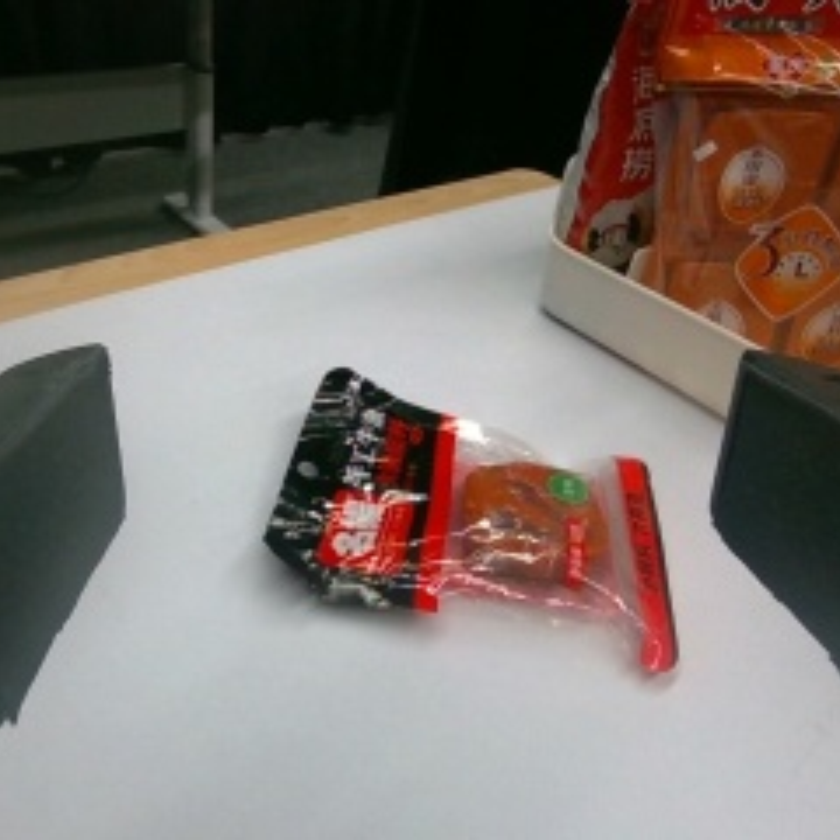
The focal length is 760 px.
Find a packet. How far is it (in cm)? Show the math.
Pixel: (428, 516)
Endpoints: (289, 469), (666, 587)
Apparent size = √((666 − 289)² + (587 − 469)²) = 395 px
Physical size ≈ 15.5 cm
Distance = focal length × physical size ÷ apparent size = 760 × 15.5 ÷ 395 = 29.8 cm
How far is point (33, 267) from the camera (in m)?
1.711
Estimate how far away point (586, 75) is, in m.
1.343
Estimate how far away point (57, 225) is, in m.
1.888
